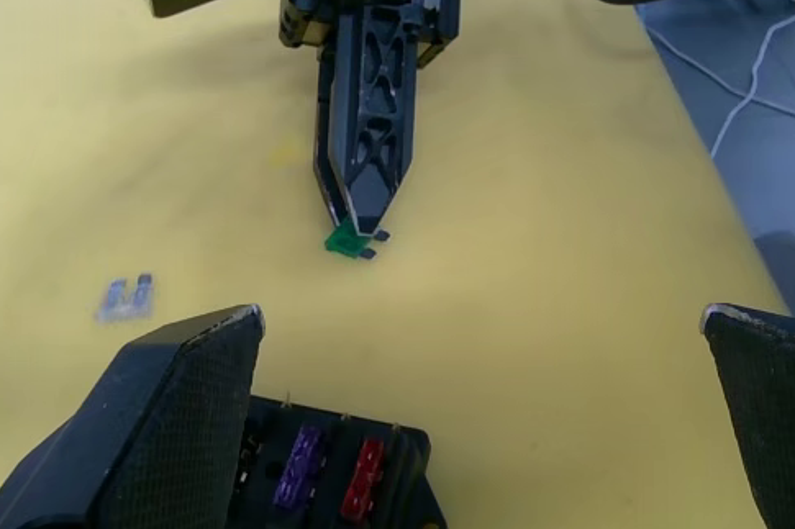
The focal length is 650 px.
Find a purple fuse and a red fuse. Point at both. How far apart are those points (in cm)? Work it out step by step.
Purple fuse: pixel (299, 469), depth: about 14.9 cm
Red fuse: pixel (364, 475), depth: about 14.9 cm
Gap in the image plane: about 1.5 cm
Depth gap = 14.9 - 14.9 = 0.0 cm
Total distance = sqrt(gap in the image plane^2 + depth gap^2) = sqrt(1.5^2 + 0.0^2) = 1.5 cm
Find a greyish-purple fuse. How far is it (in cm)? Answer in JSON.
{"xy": [127, 297], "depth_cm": 21.9}
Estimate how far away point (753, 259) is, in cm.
21.8
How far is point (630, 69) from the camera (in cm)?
27.8
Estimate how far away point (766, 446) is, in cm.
8.4
